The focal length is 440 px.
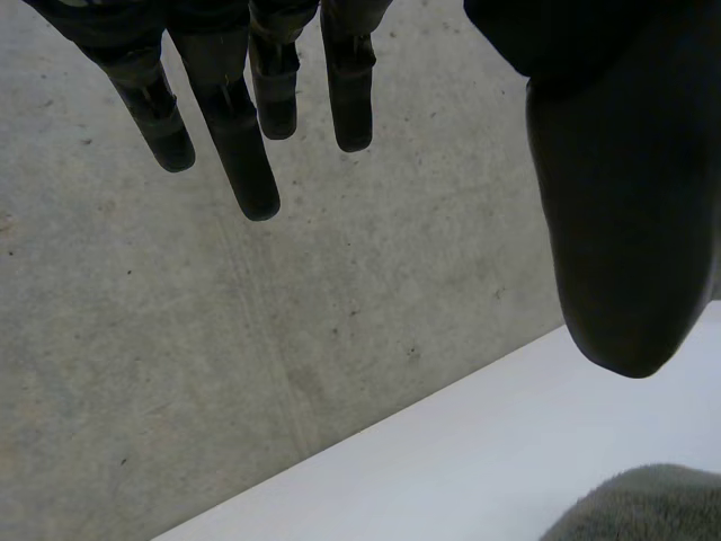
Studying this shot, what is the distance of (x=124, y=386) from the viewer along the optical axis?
0.54 metres

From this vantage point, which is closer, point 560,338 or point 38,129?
point 38,129

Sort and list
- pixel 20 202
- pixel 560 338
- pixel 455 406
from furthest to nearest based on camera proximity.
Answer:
pixel 560 338
pixel 455 406
pixel 20 202

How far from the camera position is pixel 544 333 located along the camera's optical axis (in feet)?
2.72

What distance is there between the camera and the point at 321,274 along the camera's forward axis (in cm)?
65.9

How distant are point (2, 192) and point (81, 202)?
0.08m

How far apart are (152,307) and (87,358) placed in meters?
0.09

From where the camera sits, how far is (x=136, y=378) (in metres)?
0.54

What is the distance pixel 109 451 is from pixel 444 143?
2.227 feet

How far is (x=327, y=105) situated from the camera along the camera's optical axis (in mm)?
693

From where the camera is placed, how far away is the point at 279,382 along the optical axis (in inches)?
24.25

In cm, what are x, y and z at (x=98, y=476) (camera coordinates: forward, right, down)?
(51.5, -30.9, 23.7)

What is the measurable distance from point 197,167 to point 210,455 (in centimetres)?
38.3

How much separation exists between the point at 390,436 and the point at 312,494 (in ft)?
0.45

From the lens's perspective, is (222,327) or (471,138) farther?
(471,138)

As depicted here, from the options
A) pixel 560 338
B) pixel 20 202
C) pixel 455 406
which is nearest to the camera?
pixel 20 202

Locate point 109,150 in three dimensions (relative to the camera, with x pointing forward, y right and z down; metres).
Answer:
(0.557, -0.320, -0.157)

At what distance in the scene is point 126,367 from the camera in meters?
0.54

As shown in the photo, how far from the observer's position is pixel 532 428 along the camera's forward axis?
1.686ft

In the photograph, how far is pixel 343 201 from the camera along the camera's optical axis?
68.7cm

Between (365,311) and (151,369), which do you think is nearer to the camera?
(151,369)

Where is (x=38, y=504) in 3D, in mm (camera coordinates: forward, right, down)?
(489, -360, 257)

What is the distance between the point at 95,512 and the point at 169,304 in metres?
0.25
